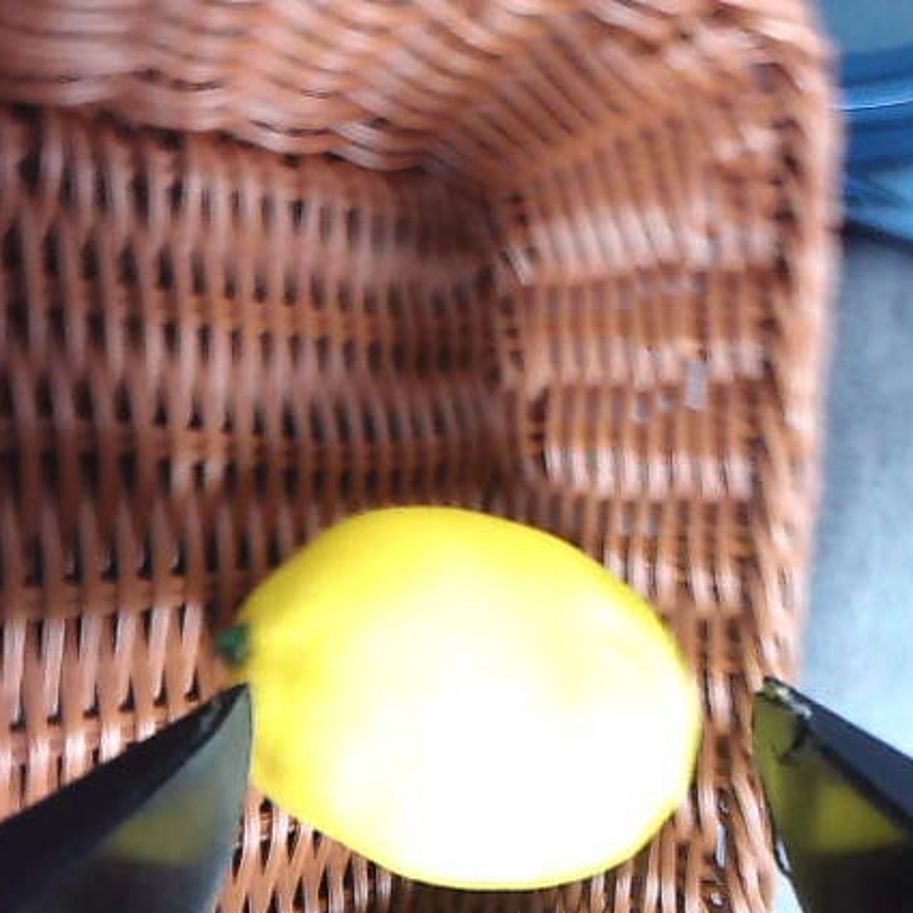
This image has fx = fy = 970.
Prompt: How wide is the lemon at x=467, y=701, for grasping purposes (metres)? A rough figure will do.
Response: 0.07

